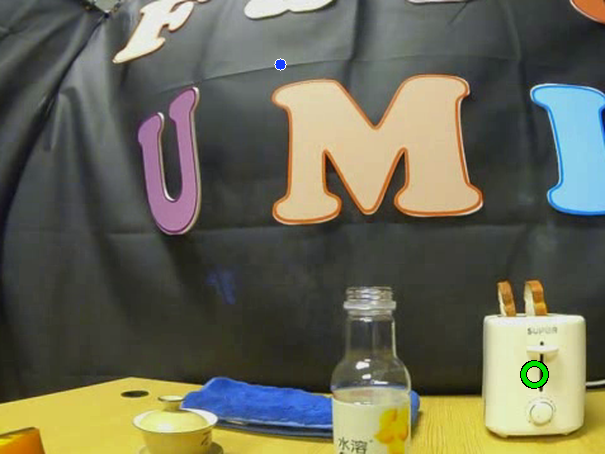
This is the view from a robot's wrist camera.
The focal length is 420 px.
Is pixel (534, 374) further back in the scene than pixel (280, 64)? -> nope
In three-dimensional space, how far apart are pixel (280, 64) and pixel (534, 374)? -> 34.8 inches
